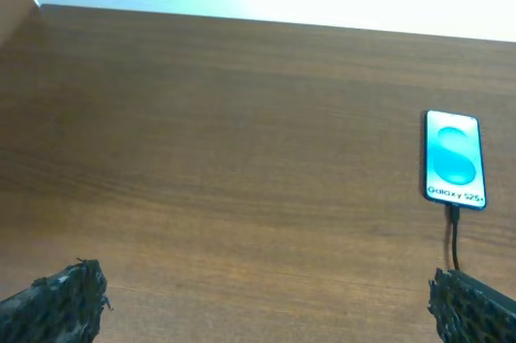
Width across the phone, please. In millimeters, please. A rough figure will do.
77
